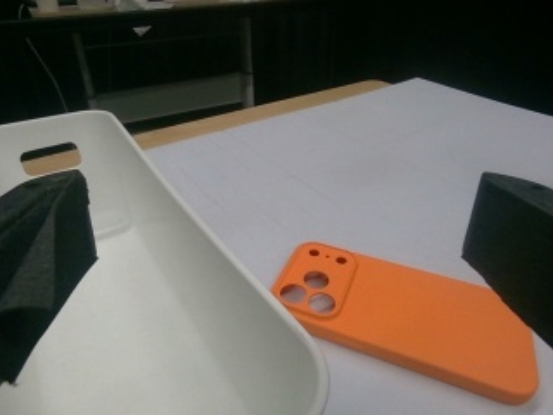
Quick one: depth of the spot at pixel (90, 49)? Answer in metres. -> 1.537 m
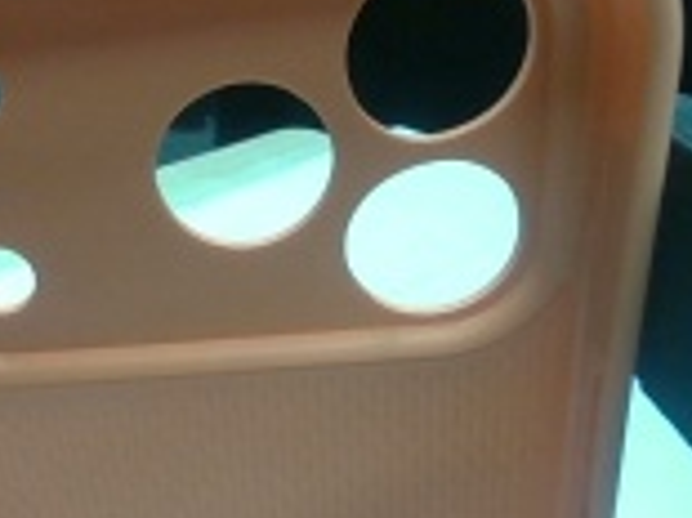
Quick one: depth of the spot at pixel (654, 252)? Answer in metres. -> 0.097 m
